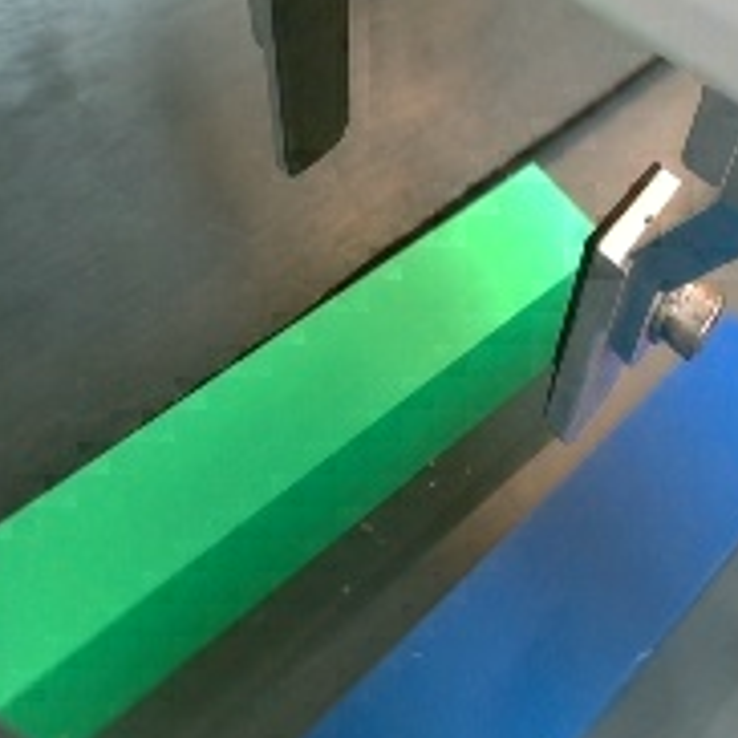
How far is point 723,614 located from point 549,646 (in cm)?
7.5

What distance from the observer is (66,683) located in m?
0.16

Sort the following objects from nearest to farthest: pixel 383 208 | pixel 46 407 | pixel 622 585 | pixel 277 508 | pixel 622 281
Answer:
pixel 622 281
pixel 622 585
pixel 277 508
pixel 46 407
pixel 383 208

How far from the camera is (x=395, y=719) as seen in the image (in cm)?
14.2

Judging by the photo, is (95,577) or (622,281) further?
(95,577)

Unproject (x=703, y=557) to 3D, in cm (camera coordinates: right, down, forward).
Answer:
(8.4, 3.6, 15.5)

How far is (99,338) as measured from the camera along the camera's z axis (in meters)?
0.21

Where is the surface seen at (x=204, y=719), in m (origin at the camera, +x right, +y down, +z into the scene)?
(-0.047, 0.075, 0.180)

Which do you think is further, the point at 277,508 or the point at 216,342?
the point at 216,342

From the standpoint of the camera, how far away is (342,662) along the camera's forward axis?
18.6 cm

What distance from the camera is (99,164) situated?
0.21 m

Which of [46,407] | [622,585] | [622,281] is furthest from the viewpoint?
[46,407]

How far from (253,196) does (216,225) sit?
0.01 metres

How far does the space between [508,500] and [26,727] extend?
0.473 ft

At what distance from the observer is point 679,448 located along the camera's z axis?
0.558 ft

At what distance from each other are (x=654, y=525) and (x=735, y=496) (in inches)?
0.93

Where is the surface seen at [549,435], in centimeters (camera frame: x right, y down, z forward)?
(6.2, 1.7, 21.7)

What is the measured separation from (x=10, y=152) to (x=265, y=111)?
0.270ft

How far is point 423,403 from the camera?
190mm

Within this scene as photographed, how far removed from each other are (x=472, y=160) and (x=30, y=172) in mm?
162

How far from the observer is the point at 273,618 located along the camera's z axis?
19.3 centimetres

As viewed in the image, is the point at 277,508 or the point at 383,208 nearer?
the point at 277,508

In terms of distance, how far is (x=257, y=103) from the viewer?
228 millimetres
